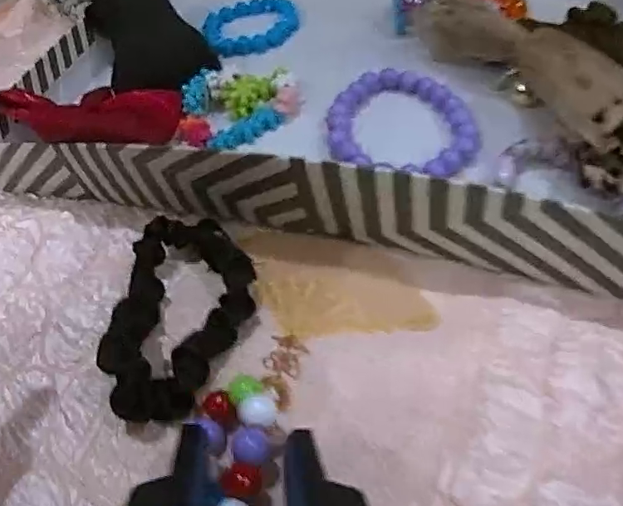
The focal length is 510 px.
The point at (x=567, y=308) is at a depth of 13.8 cm.
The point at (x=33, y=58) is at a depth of 36.8 cm.
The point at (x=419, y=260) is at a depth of 15.8 cm.
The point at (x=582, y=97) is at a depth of 15.1 cm.
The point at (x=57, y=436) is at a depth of 13.4 cm.
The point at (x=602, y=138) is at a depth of 14.7 cm.
